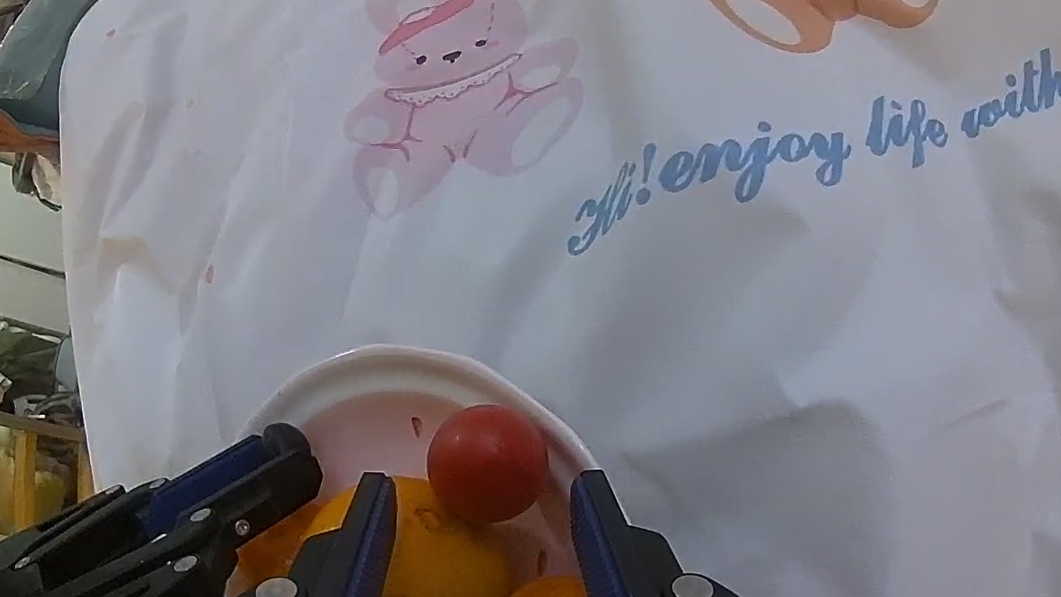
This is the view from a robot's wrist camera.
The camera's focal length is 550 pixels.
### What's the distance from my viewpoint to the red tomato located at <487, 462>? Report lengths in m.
approx. 0.129 meters

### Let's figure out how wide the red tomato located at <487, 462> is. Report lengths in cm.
approx. 3.1 centimeters

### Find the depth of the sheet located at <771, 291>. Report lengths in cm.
approx. 12.0 centimeters

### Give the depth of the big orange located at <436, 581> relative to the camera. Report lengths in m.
approx. 0.129 meters

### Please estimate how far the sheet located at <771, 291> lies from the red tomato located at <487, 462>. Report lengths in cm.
approx. 8.1 centimeters

